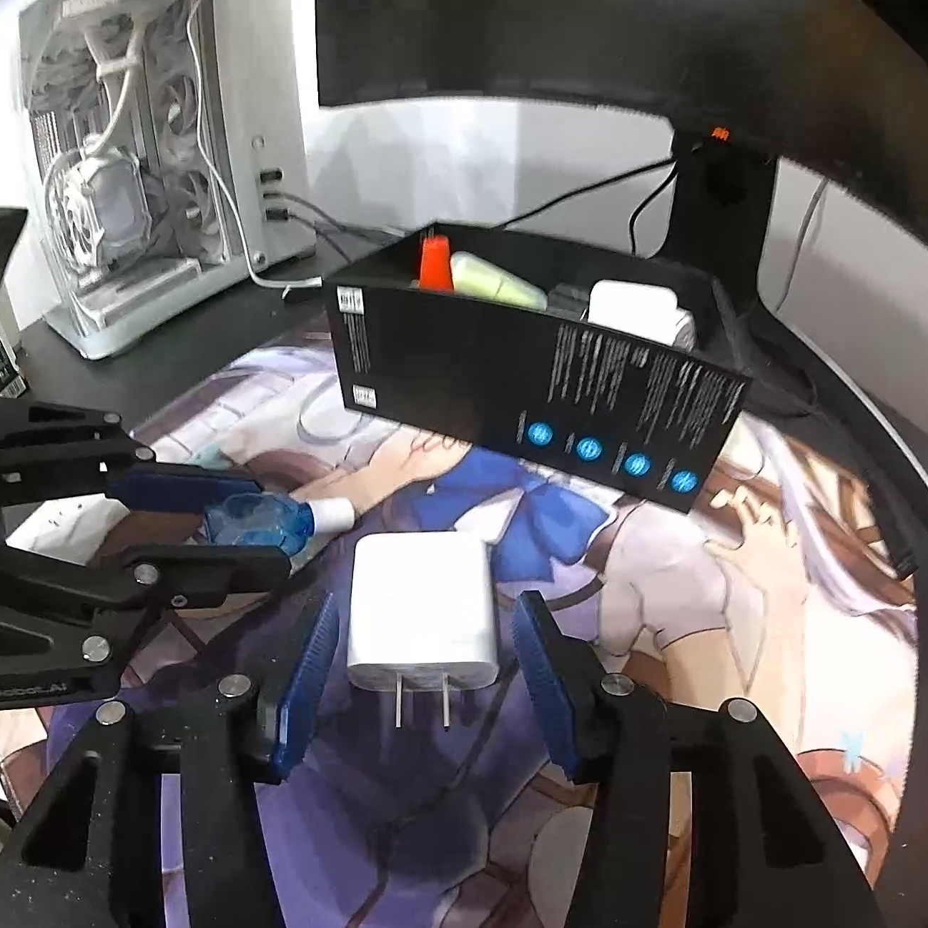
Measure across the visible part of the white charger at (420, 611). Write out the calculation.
True span ≈ 4.6 cm
Edges: (418, 532), (423, 691)
Span in the image = √((423 - 418)² + (691 - 532)²) = 159 px
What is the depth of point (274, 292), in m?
0.356
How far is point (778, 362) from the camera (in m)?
0.265
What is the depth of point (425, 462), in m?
0.194
